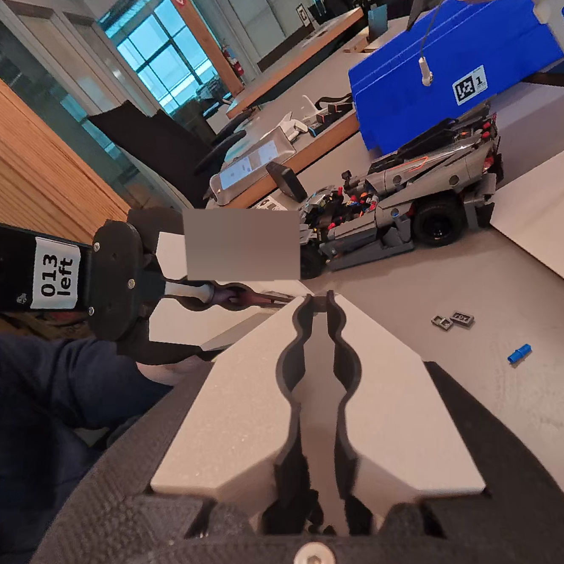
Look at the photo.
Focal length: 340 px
point-to-point distance the partly built grey Lego car seen at (396,204)–the blue pin seen at (519,354) (millimetres):
179
Euclidean pixel (124,453)–the blue bin seen at (462,76) (millimetres):
573
the blue pin seen at (519,354) depth (from camera) (millimetres):
194
distance camera to the partly built grey Lego car seen at (396,204) (millimetres):
326
pixel (65,488) depth estimate (millimetres):
359
range to pixel (345,238) (millimetres):
362
farther from camera (the blue bin seen at (462,76) vs pixel (334,304)):
blue bin seen at (462,76)
